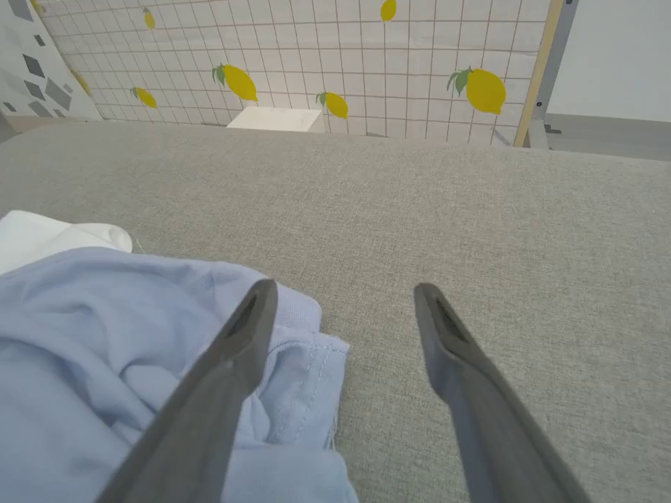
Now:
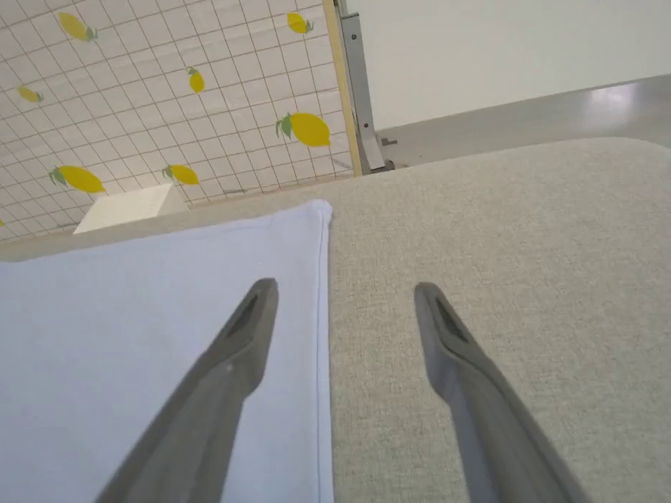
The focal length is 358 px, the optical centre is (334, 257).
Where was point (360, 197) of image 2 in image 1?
[607, 174]
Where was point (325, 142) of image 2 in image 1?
[495, 109]
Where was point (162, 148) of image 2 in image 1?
[326, 71]
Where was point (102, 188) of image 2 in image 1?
[255, 97]
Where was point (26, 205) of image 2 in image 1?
[182, 94]
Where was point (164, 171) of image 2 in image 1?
[319, 96]
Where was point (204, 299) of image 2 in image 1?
[426, 228]
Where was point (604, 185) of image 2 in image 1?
out of view
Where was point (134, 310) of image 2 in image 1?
[346, 217]
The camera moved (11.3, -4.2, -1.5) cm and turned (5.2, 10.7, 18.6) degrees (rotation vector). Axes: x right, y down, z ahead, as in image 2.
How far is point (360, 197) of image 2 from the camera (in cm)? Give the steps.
Match in image 1: (607, 174)
Lens distortion: small
With the camera's turn undone = (607, 174) rotated by (-5.2, -10.7, -18.6) degrees = (480, 152)
Disparity in x = 480 − 360 = 120 px
Pixels from centre = 480 − 334 = 146 px
Depth = (focal length × move right − pixels from centre × move ahead) ÷ disparity = (358 × 11.3 − 146 × (-1.5)) ÷ 120 = (4045.4 − (-219)) ÷ 120 = 4264.4 ÷ 120 = 35.5 cm
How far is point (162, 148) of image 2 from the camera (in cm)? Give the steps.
Match in image 1: (326, 71)
Lens distortion: small
With the camera's turn undone = (326, 71) rotated by (-5.2, -10.7, -18.6) degrees = (207, 127)
Disparity in x = 207 − 162 = 45 px
Pixels from centre = 207 − 334 = -127 px
Depth = (focal length × move right − pixels from centre × move ahead) ÷ disparity = (358 × 11.3 − (-127) × (-1.5)) ÷ 45 = (4045.4 − 190.5) ÷ 45 = 3854.9 ÷ 45 = 85.7 cm
